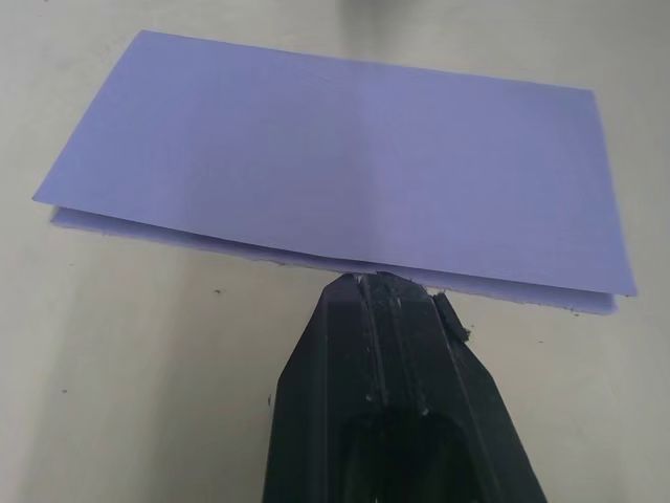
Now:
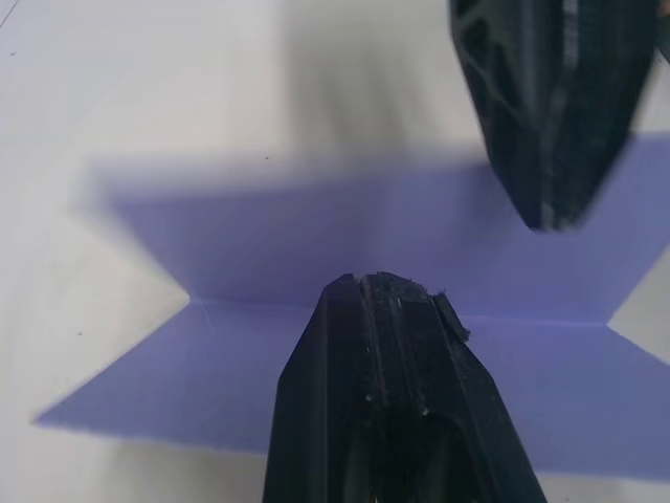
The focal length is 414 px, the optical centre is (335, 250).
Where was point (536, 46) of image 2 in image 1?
moved
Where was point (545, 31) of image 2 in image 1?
moved
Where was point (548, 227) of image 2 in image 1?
moved
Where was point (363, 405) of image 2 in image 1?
on the gripper
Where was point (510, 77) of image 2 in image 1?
moved
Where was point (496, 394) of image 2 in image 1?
on the gripper
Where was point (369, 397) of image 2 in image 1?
on the gripper
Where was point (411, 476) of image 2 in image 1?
on the gripper
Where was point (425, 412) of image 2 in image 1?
on the gripper
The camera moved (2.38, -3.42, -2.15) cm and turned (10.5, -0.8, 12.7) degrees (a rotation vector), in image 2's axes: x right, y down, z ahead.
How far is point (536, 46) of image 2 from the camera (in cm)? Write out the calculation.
In image 1: it moved, so can't triangulate
Depth ≈ 6.4 cm
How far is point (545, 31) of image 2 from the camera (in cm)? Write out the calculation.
In image 1: it moved, so can't triangulate
Depth ≈ 6.3 cm
